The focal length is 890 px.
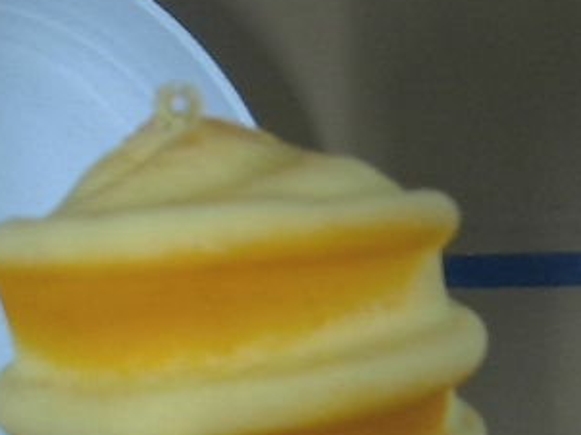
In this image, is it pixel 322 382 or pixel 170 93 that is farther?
pixel 170 93

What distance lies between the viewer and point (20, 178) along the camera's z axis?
226 millimetres

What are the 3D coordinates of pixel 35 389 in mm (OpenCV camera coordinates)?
(-29, 19, 98)

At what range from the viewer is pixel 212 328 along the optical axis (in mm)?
94

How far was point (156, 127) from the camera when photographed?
110 millimetres

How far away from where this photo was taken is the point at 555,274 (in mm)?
239

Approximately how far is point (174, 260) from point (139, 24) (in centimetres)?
13.3

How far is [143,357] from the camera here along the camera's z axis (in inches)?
3.70

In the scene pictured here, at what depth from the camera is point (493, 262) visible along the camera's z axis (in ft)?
0.779

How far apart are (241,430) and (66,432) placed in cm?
1.9

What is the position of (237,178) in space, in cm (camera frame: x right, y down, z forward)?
(-0.6, -0.4, 10.3)

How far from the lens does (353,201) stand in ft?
0.334

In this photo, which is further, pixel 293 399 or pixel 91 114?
pixel 91 114

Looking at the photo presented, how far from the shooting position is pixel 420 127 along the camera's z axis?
0.759 ft

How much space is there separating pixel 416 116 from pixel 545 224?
4.4cm

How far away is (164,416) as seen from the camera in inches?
3.61

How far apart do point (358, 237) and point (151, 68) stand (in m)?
0.132

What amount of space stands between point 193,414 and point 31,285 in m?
0.023

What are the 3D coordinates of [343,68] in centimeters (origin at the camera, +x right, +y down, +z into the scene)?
(1.3, -3.7, 22.8)

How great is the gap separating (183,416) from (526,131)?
164mm

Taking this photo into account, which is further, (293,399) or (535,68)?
(535,68)
